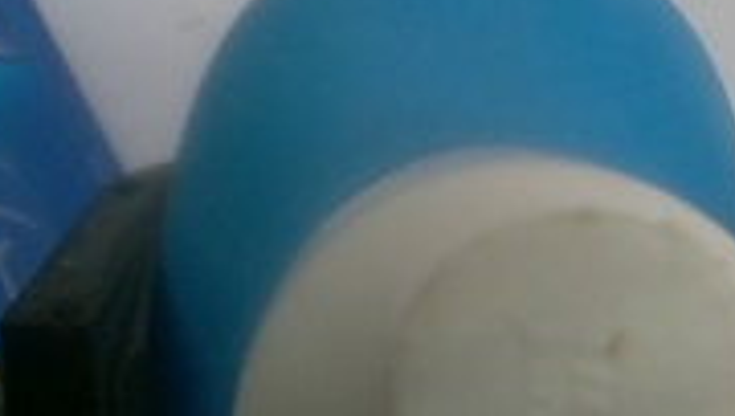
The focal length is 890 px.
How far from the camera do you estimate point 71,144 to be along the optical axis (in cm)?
32.3

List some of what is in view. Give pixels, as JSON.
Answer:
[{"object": "blue bottle", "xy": [443, 83]}]

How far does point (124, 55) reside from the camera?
36.4cm

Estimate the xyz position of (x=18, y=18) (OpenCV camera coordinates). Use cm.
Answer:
(-13.3, -7.2, 33.0)

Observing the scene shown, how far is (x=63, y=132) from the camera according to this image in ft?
1.06

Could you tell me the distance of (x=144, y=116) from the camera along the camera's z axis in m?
0.37

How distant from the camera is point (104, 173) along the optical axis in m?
0.34

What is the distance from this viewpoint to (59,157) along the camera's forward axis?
30.5 centimetres

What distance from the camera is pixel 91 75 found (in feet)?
1.20

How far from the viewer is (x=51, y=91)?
0.33 meters

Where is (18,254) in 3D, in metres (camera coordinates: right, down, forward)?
(-0.097, 0.013, 0.244)
